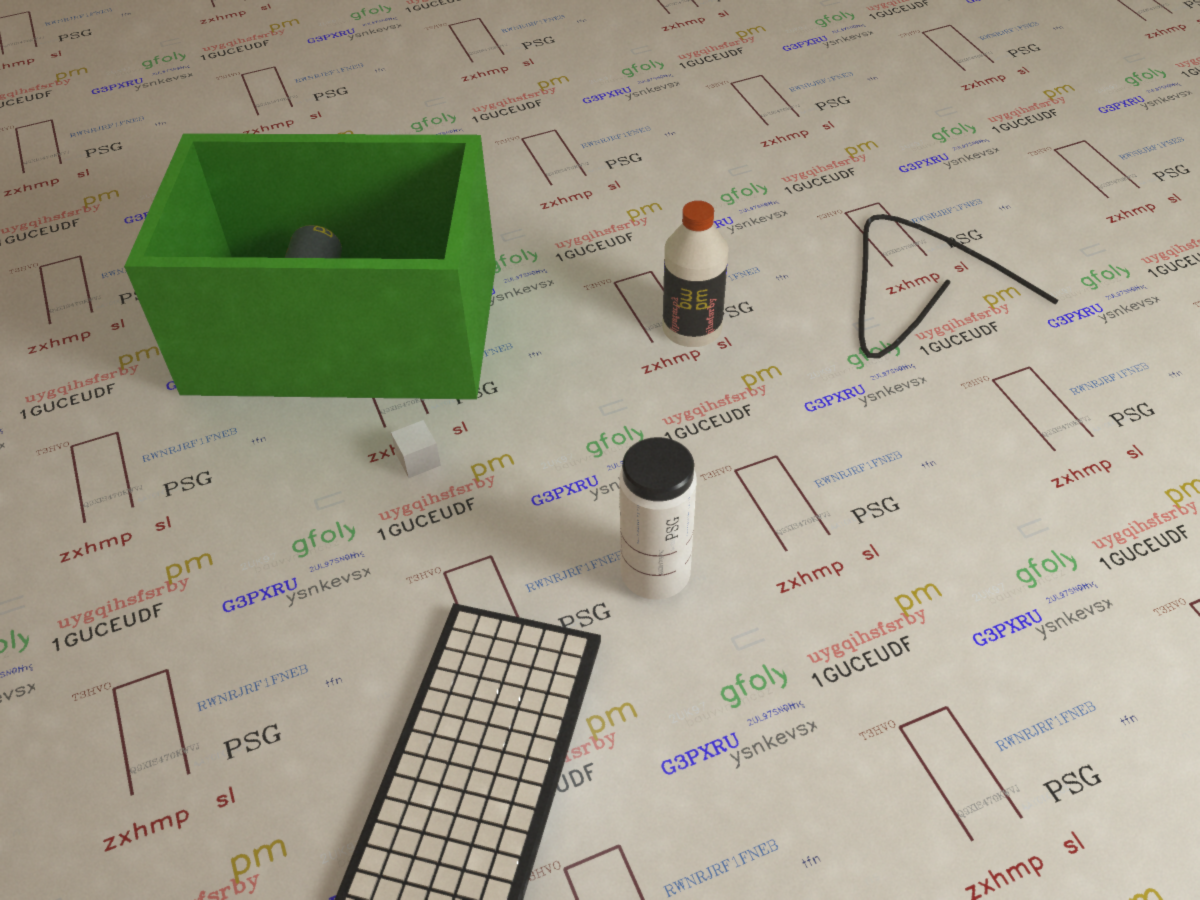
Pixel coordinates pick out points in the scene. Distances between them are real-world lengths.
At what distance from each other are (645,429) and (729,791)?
1.224 ft

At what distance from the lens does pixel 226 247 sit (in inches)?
50.39

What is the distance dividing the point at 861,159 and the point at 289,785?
37.72 inches

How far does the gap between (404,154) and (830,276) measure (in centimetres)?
46.8

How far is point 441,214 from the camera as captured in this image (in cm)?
124.0

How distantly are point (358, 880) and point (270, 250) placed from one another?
0.704 m

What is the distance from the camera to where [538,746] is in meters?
0.921

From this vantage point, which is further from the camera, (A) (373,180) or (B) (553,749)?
(A) (373,180)

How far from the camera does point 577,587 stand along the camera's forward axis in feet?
3.394

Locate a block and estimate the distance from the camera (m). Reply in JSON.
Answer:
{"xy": [416, 449], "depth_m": 1.097}

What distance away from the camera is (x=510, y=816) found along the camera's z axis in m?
0.885

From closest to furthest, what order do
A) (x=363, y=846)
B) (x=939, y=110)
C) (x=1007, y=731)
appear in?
(x=363, y=846) < (x=1007, y=731) < (x=939, y=110)

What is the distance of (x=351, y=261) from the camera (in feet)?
3.478

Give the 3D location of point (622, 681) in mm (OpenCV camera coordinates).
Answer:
(18, 190, 975)

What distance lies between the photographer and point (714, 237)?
113.8 cm

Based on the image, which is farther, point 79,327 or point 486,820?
point 79,327

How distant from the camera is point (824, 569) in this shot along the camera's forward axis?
104.1cm

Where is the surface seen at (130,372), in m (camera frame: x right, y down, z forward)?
(-0.480, -0.079, 1.215)
